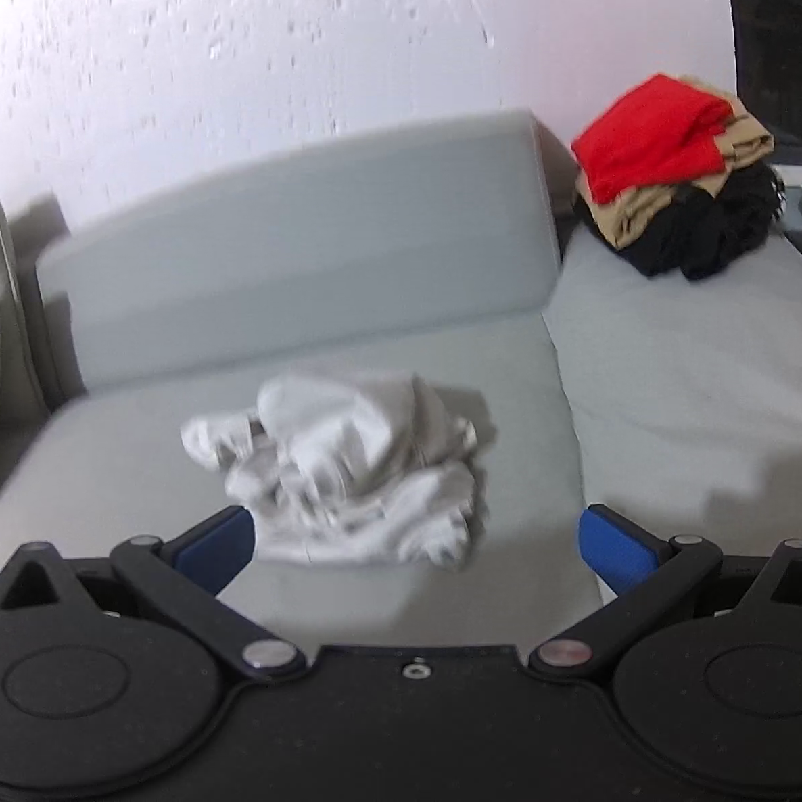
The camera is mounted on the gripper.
If the camera wanted to lean toward the pale grey sofa seat cushion at <106, 473>, which way would it lean, right or left?
=> left
If the image centre were the origin and the x-axis pointed left, would the pale grey sofa seat cushion at <106, 473>'s x value be negative or positive?
=> positive
